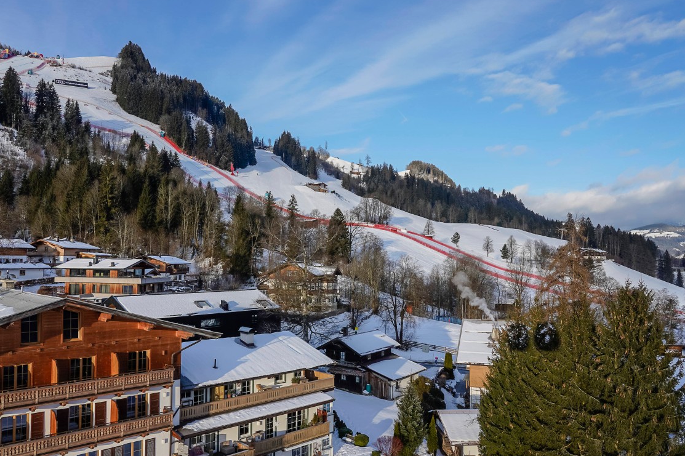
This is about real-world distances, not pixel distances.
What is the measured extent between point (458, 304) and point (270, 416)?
182ft

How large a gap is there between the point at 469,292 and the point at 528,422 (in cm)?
5036

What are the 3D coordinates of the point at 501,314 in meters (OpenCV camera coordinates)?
(22.77, 12.43, 64.71)

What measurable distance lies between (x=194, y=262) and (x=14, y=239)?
928 inches

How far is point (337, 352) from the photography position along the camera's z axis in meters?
41.1

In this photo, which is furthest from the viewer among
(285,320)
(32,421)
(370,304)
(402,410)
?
(370,304)

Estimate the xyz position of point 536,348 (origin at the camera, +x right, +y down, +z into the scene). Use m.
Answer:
(9.42, 5.87, 21.85)

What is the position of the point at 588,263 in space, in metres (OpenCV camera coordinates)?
(15.28, 2.25, 28.25)

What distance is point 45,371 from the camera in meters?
16.8

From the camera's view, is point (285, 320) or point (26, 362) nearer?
point (26, 362)

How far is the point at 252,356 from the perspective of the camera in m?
25.2

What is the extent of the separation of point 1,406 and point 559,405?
22.2 m

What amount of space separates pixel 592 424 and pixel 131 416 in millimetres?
19373

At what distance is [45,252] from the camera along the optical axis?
58.3m

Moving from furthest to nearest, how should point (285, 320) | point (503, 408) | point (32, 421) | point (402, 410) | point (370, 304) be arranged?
point (370, 304)
point (285, 320)
point (402, 410)
point (503, 408)
point (32, 421)

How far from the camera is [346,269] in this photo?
225 ft

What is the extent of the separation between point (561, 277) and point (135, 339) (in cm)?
2328

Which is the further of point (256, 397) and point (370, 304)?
point (370, 304)

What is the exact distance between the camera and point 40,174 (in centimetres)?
7320

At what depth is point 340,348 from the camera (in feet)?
134

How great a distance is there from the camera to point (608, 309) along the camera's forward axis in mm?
18740

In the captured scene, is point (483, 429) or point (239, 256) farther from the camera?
point (239, 256)

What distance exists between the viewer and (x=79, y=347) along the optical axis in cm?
1767
